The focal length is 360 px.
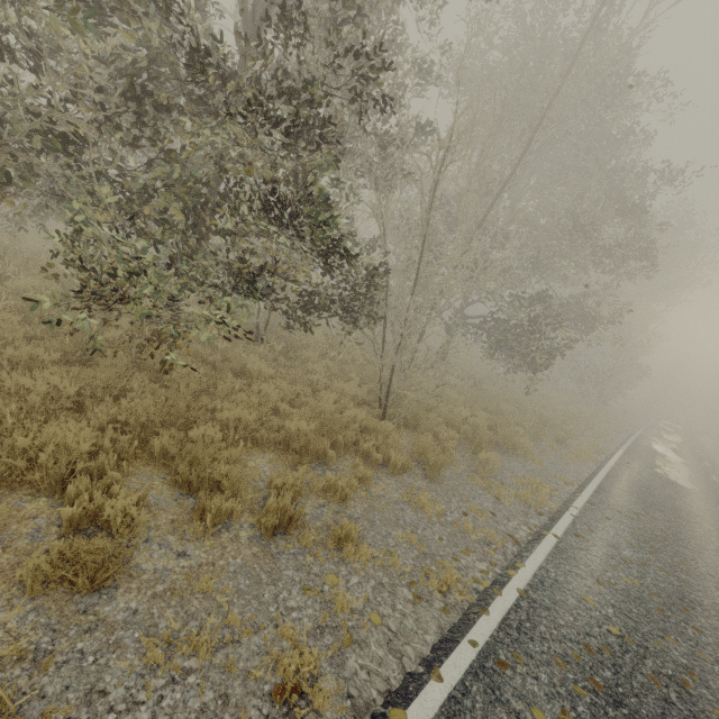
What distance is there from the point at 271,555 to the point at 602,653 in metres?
3.98

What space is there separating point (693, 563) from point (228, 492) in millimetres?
9298

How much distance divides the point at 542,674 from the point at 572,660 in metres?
0.58

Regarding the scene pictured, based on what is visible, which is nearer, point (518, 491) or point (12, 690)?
point (12, 690)

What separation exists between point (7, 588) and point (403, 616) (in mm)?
3538

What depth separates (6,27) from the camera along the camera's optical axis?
157 inches

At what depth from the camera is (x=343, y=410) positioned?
28.9 ft

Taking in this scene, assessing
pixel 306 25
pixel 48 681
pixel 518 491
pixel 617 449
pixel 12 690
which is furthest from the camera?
pixel 617 449

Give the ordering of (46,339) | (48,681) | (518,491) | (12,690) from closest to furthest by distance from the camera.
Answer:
1. (12,690)
2. (48,681)
3. (46,339)
4. (518,491)

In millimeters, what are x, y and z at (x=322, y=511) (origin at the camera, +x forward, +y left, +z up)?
(5043, 512, -2135)

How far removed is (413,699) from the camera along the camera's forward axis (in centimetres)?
300

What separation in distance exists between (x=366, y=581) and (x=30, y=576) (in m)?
3.13

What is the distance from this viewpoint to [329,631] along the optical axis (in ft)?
11.3

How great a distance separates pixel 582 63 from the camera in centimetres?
1342

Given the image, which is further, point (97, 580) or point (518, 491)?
point (518, 491)

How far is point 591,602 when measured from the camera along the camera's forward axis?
16.3ft

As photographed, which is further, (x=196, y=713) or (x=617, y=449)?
(x=617, y=449)

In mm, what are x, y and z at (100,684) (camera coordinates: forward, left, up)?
(2473, 1781, -2237)

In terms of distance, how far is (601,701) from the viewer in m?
3.54

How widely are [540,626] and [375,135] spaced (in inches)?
366

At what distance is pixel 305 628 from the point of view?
328 cm

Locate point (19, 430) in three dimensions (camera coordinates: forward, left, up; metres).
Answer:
(3.95, 3.73, -0.78)

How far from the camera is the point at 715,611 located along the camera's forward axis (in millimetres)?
5848
